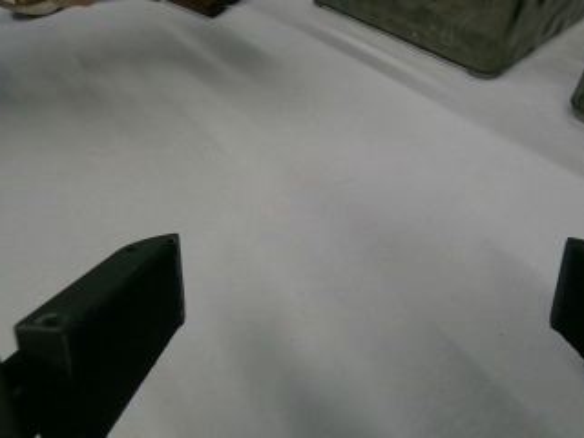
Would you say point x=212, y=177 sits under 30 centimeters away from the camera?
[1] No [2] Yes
2
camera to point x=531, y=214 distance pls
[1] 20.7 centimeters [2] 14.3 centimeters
2
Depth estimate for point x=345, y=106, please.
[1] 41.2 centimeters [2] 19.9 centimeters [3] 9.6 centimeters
2
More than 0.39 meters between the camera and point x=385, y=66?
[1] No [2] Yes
1
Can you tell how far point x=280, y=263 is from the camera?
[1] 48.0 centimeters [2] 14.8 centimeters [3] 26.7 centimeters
2
